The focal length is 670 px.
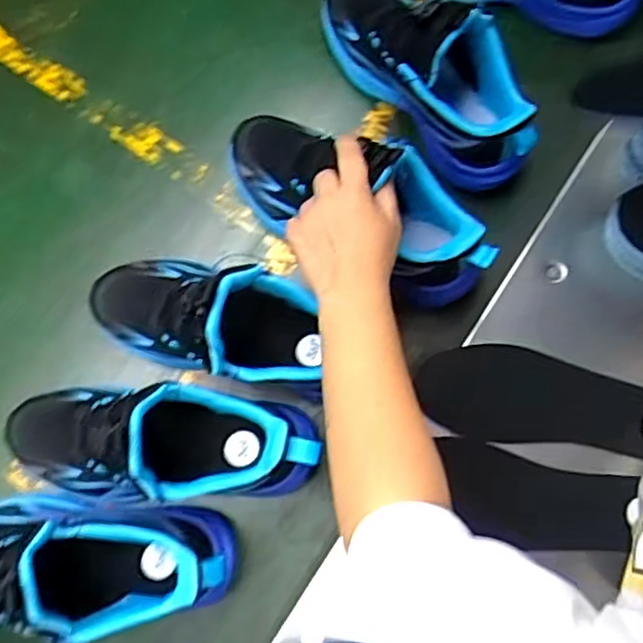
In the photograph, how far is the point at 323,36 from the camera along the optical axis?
24.73 inches

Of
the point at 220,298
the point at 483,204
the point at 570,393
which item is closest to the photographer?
the point at 220,298

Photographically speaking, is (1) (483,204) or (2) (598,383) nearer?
(2) (598,383)

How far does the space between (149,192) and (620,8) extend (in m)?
0.472

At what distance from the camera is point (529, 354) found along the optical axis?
56.0cm

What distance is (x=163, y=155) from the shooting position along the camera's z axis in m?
0.642

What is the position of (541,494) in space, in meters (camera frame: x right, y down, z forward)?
(0.179, 0.141, 0.542)

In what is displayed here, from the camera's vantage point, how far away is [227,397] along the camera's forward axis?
0.501 m

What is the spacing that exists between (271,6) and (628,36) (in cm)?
34.2

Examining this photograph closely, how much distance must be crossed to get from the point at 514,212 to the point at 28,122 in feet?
1.575

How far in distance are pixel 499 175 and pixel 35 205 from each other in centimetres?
43.5

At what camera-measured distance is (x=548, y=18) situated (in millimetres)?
621

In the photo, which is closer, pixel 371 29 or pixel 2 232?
pixel 371 29

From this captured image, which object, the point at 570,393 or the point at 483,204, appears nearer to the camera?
the point at 570,393

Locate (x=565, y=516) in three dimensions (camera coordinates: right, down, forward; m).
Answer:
(0.197, 0.157, 0.539)

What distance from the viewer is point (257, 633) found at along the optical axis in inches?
21.28

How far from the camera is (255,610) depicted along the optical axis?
1.798ft

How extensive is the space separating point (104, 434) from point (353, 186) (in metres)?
0.243

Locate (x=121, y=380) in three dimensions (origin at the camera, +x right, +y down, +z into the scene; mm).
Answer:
(-178, 52, 602)

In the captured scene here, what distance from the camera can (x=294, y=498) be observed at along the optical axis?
22.30 inches

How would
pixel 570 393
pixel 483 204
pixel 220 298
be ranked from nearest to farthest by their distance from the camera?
pixel 220 298 < pixel 570 393 < pixel 483 204

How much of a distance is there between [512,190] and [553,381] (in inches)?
7.29

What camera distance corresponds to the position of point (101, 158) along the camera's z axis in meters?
0.649
